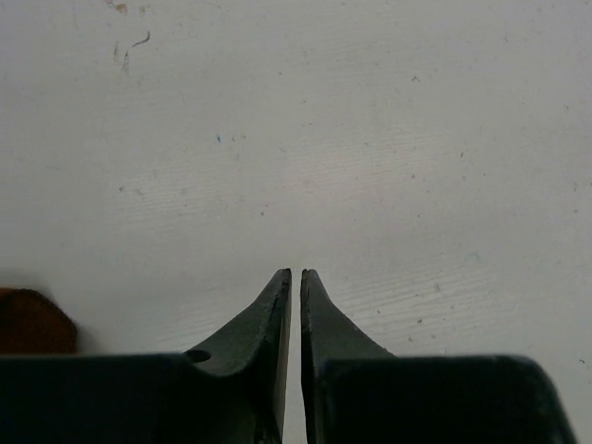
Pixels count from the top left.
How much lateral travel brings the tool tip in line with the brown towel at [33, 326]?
7.1in left
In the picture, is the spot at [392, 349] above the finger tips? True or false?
false
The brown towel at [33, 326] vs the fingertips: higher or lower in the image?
lower
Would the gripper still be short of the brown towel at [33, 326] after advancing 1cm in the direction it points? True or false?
true
